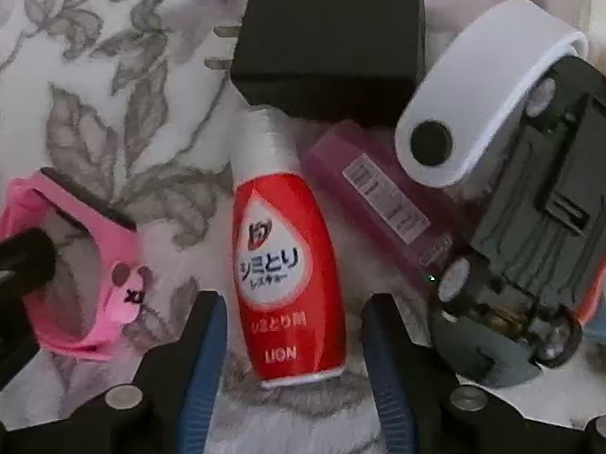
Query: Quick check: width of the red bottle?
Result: The width of the red bottle is 2.4 cm.
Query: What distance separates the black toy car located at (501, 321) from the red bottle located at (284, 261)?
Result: The actual distance between the black toy car located at (501, 321) and the red bottle located at (284, 261) is close to 5.2 cm.
